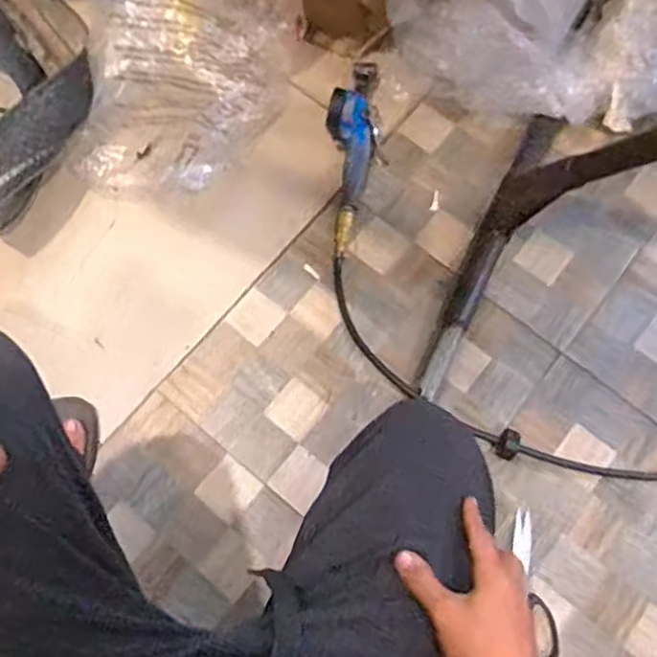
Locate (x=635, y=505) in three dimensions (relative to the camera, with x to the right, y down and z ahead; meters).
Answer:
(0.402, 0.231, 0.902)

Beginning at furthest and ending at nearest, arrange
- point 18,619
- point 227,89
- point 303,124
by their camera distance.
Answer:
point 303,124 > point 227,89 > point 18,619

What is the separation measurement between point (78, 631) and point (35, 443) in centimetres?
13.9

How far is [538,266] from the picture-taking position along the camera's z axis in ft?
3.293

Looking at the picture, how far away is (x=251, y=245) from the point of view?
1034mm

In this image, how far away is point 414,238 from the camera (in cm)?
101.6

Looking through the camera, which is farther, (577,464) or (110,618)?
(577,464)

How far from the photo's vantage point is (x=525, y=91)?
103.4 cm

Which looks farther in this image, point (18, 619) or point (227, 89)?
point (227, 89)

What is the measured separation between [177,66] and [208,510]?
607 mm

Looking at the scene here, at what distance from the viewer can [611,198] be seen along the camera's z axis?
3.351ft

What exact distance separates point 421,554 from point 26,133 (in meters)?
0.737

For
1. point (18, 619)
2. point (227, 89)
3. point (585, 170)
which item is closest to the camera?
point (18, 619)

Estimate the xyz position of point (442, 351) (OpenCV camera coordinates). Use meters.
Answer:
(0.155, 0.030, 0.931)

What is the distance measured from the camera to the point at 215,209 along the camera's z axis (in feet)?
3.435

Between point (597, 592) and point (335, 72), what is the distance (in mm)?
850

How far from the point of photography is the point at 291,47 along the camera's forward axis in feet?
3.674

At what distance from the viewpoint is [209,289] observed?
102.7cm

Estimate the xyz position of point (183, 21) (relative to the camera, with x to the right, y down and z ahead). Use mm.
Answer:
(-198, -418, 940)

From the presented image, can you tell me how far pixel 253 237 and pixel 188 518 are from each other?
1.365 ft

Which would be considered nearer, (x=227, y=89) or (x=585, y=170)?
(x=585, y=170)

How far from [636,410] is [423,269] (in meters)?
0.349

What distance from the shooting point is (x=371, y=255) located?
1006 mm
